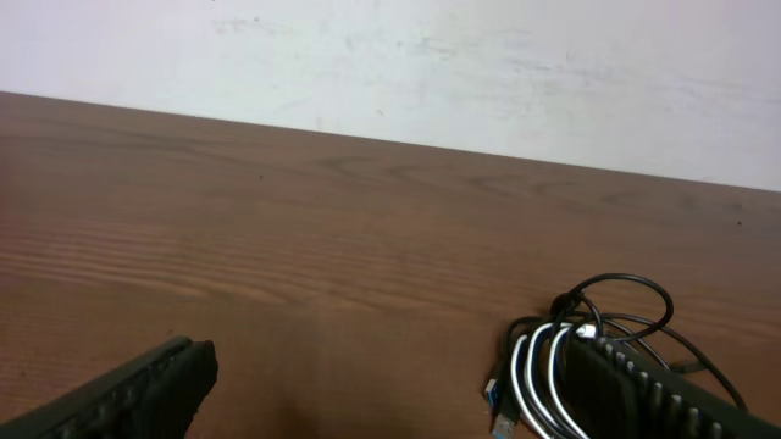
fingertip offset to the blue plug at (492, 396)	Right by 0.069 m, down by 0.157 m and forward by 0.120 m
